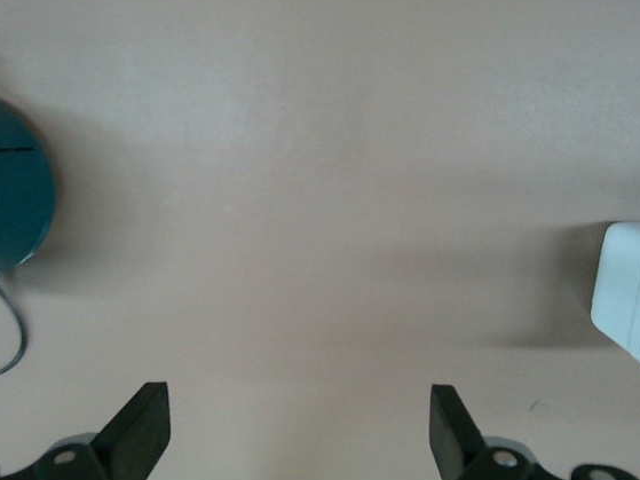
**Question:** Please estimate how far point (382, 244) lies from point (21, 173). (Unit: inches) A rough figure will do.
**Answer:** 17 in.

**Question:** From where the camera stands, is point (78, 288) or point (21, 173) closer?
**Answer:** Point (21, 173).

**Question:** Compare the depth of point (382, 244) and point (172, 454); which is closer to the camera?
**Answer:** Point (382, 244).

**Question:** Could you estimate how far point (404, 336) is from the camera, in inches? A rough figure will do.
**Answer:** 23 in.

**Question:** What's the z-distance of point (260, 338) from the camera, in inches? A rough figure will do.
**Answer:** 24 in.

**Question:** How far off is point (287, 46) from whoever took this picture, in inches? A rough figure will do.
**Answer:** 20 in.

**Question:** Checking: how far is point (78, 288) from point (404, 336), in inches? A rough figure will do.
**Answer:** 18 in.

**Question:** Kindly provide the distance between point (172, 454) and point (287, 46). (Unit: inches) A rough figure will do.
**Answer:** 23 in.

